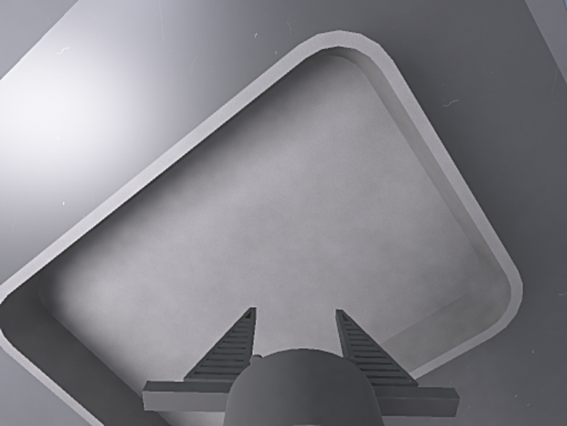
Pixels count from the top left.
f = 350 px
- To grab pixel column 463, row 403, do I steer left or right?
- Right.
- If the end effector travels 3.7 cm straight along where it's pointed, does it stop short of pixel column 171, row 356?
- Yes.
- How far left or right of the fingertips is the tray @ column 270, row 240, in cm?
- 1.6 cm left.
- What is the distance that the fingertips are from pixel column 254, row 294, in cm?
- 7.3 cm.
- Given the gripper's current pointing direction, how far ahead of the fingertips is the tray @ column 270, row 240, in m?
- 0.063 m.
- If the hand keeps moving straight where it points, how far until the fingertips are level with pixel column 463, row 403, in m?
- 0.061 m.
